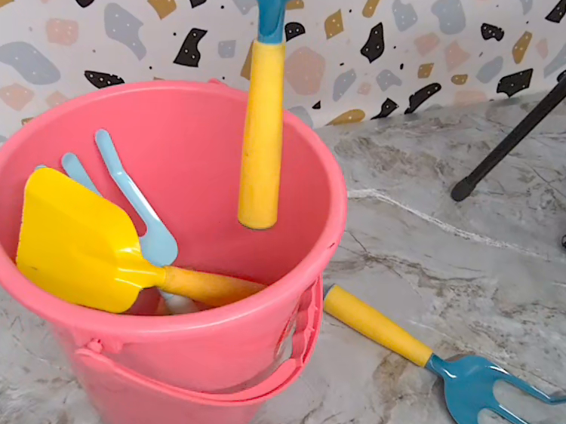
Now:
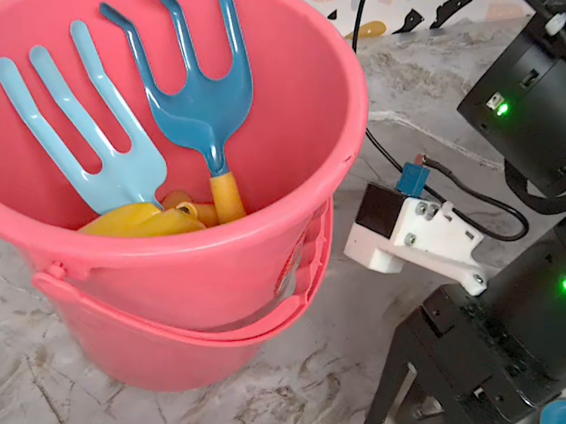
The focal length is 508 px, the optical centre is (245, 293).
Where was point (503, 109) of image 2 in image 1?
moved
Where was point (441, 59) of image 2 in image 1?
[415, 142]
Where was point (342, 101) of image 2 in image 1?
[326, 195]
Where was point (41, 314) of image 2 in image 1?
[61, 381]
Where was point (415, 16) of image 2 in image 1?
[390, 103]
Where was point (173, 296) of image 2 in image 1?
[191, 364]
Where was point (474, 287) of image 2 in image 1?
moved
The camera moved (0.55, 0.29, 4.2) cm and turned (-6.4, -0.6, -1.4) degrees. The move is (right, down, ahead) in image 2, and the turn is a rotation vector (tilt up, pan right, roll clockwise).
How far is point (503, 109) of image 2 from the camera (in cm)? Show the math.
Match in image 1: it moved, so can't triangulate
Estimated depth ≈ 20.7 cm
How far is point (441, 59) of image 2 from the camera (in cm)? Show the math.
Match in image 1: (415, 142)
Lens distortion: small, but non-square pixels can throw off triangulation
Estimated depth ≈ 56.2 cm
